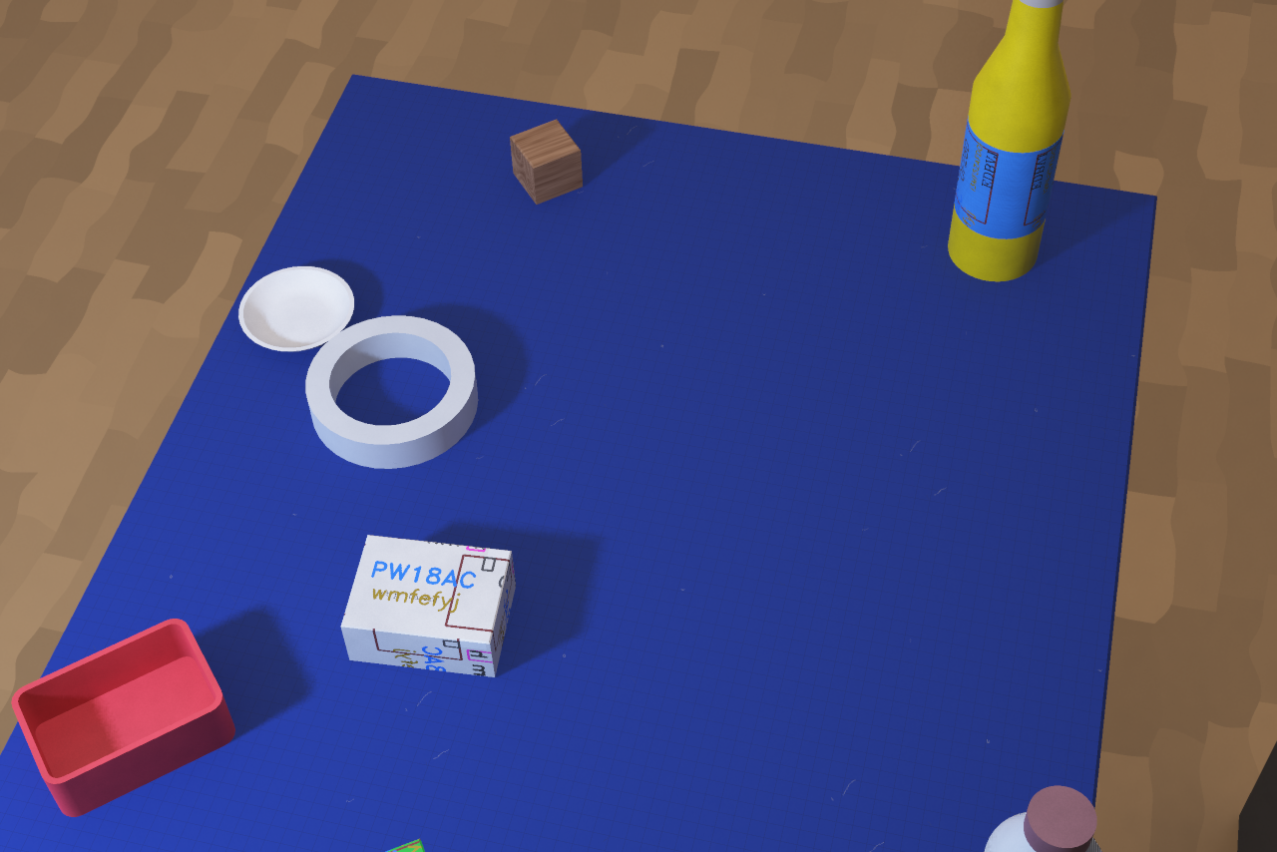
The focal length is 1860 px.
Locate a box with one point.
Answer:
[429,606]

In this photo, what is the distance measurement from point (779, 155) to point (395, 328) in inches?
12.34

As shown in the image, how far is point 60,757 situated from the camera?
101.7 cm

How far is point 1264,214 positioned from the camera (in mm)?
2433

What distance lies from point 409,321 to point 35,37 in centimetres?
176.4

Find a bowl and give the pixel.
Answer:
[296,308]

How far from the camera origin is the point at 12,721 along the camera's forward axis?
78.38 inches

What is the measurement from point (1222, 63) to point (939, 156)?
456 millimetres

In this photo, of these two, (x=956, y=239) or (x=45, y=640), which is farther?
(x=45, y=640)

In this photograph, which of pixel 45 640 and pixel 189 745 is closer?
pixel 189 745

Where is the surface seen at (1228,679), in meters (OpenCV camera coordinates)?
(0.634, 0.273, 1.994)

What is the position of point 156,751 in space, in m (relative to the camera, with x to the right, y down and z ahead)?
(-0.258, 0.174, 0.993)

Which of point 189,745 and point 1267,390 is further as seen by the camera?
point 1267,390

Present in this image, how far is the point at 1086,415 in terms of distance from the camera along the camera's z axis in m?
1.158

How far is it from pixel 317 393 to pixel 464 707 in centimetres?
23.4

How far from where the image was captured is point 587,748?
101.7 cm

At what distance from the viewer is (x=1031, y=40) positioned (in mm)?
1092

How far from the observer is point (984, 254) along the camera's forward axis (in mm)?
1215

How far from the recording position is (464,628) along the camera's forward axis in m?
1.025
